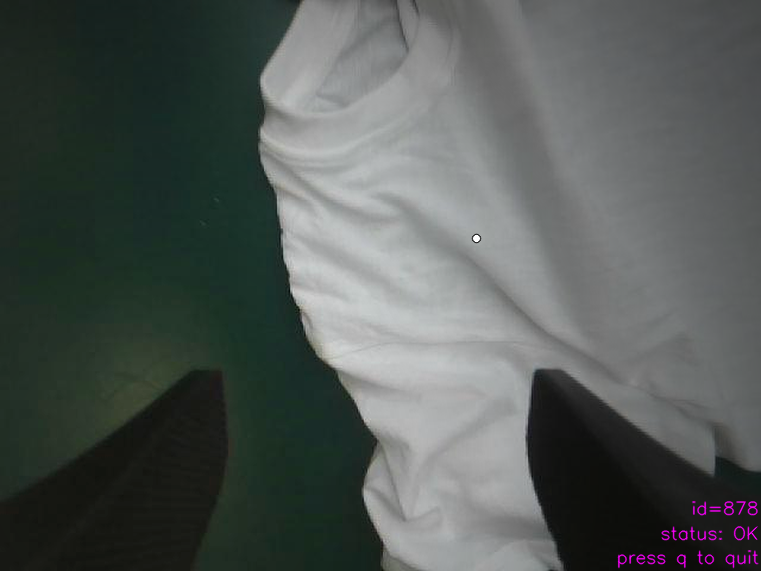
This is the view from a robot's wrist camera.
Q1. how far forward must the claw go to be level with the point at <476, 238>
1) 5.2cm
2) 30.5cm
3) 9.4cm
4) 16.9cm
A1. 4)

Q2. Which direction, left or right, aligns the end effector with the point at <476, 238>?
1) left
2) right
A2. 2)

